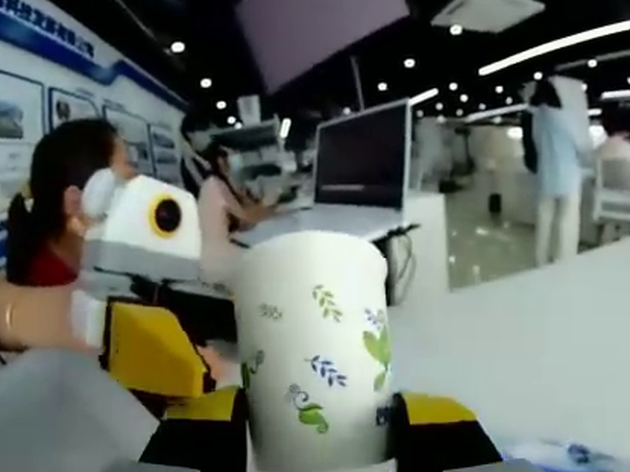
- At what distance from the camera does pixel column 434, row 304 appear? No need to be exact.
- 56 centimetres.
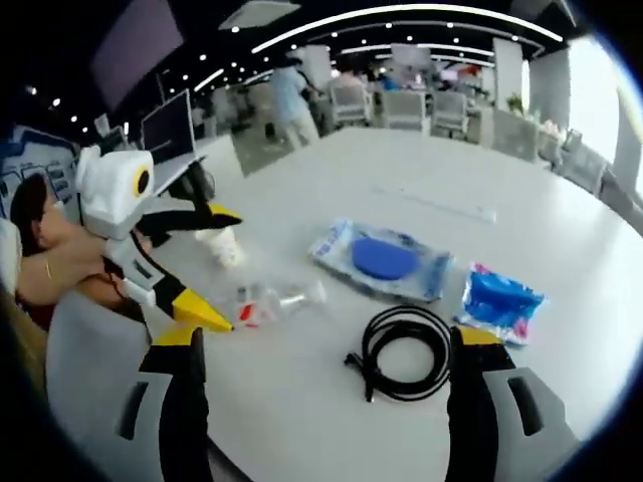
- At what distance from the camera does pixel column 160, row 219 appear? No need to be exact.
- 18 centimetres.
